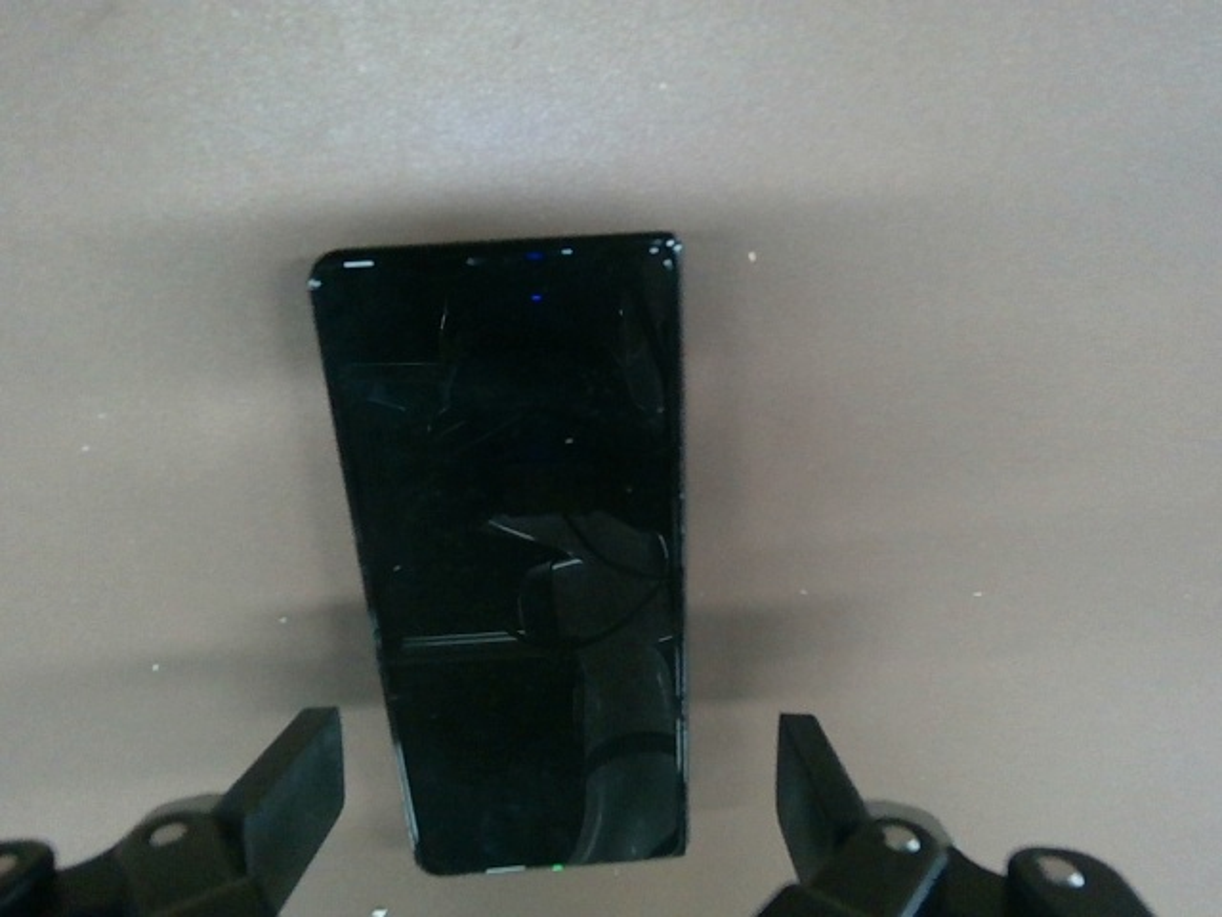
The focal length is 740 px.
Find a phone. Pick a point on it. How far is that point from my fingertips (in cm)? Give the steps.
Where the fingertips would meet: at (567, 730), depth ≈ 16.4 cm
Phone: at (516, 554), depth ≈ 16.0 cm
Forward = object depth - fingertip depth = 16.0 - 16.4 = -0.4 cm
Right of the fingertips ≈ -1.1 cm
Down from the fingertips ≈ -4.0 cm
Straight-line distance = √(forward² + right² + down²) = √((-0.4)² + (-1.1)² + (-4.0)²) = 4.2 cm
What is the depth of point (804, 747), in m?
0.13
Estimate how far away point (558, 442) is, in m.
0.15
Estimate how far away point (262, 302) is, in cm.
14.6
